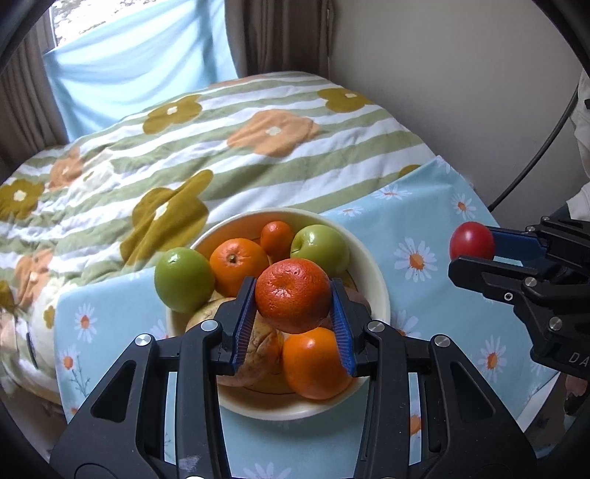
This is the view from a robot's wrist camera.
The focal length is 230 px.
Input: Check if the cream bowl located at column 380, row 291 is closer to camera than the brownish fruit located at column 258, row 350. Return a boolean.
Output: False
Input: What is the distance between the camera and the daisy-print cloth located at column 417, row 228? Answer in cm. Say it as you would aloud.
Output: Twenty-seven centimetres
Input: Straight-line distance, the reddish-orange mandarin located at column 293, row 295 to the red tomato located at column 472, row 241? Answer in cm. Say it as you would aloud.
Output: Ten centimetres
